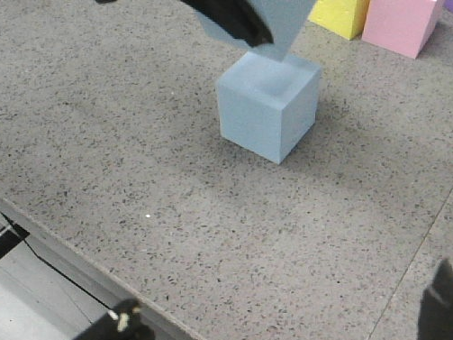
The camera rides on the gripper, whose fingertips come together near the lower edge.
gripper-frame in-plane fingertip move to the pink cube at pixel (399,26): 0.116 m right and 0.082 m up.
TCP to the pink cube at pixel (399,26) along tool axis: 0.371 m.
